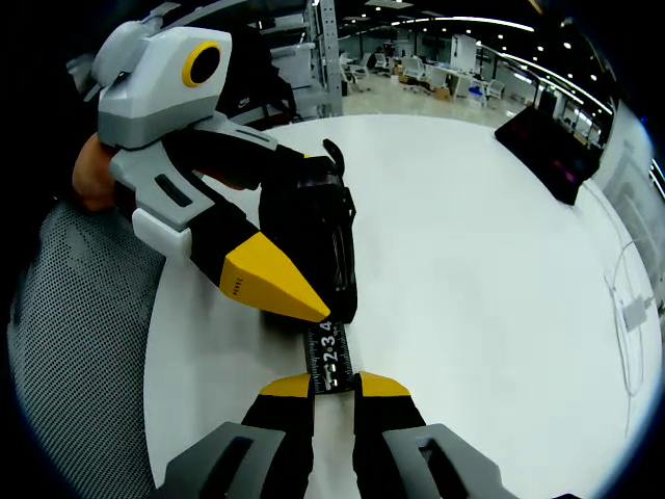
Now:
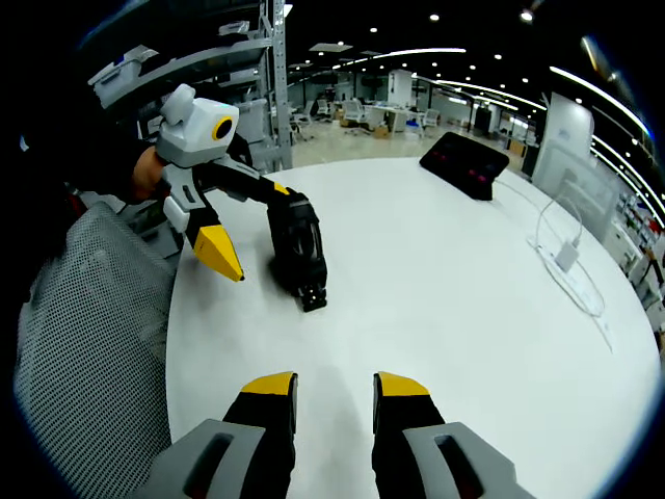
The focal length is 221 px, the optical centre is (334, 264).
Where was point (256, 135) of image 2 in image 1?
[302, 80]
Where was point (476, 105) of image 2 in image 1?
[541, 87]
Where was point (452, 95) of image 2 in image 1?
[517, 71]
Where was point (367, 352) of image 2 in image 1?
hidden
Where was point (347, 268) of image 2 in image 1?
[387, 293]
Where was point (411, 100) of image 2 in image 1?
[475, 67]
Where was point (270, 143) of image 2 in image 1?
[319, 90]
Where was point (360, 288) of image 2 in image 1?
[399, 335]
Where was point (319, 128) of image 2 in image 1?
[376, 81]
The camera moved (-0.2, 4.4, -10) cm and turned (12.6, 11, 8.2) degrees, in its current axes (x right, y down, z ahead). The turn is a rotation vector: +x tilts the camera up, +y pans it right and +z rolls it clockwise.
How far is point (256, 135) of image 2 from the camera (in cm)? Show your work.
Same point in image 1: (302, 80)
Lens distortion: too large to triangulate
Estimated depth: about 110.6 cm
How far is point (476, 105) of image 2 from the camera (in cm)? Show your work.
Same point in image 1: (541, 87)
Lens distortion: too large to triangulate
Estimated depth: about 348.1 cm
